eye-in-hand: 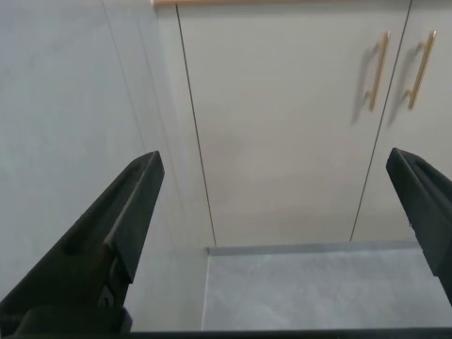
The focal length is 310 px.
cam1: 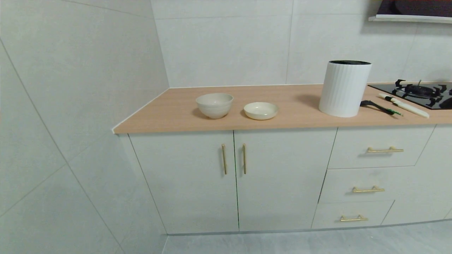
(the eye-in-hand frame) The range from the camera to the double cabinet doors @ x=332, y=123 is 624 millimetres.
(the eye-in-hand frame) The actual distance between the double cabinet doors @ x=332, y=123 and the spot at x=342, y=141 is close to 59 millimetres.
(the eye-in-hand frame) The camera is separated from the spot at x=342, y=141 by 654 millimetres.
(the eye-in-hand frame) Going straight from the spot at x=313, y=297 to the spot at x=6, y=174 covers 851 millimetres.
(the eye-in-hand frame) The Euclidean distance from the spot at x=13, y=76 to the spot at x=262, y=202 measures 616 millimetres.
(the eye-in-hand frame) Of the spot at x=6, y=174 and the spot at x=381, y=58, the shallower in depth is the spot at x=6, y=174.
